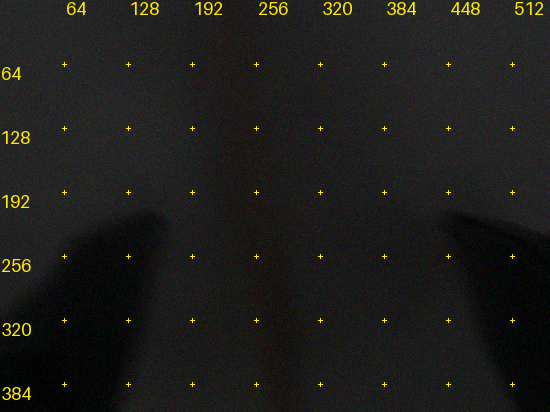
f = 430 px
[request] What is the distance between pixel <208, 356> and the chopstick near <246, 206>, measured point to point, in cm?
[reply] 3.5 centimeters
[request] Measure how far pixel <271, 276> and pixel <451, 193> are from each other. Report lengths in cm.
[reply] 4.5 centimeters
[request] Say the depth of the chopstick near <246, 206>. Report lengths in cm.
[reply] 9.9 centimeters
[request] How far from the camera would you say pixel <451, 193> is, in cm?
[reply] 9.9 centimeters
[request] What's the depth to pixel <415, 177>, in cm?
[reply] 9.9 centimeters
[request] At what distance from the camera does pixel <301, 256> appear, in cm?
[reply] 10.0 centimeters
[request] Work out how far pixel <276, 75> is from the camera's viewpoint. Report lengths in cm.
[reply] 9.8 centimeters
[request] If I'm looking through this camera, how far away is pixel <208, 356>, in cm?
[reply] 9.8 centimeters
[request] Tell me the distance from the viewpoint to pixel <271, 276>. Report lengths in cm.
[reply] 10.0 centimeters
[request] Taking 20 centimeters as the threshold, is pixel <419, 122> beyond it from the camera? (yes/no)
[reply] no
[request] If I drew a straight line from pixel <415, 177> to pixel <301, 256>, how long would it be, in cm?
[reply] 3.2 centimeters
